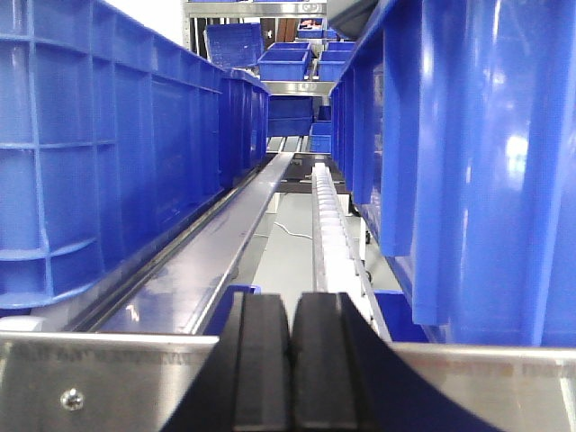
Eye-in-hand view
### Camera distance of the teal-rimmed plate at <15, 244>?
teal-rimmed plate not visible

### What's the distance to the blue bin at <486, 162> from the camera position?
6.9 inches

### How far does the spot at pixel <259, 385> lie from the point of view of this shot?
3.0 inches

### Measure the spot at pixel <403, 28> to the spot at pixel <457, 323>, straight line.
5.8 inches

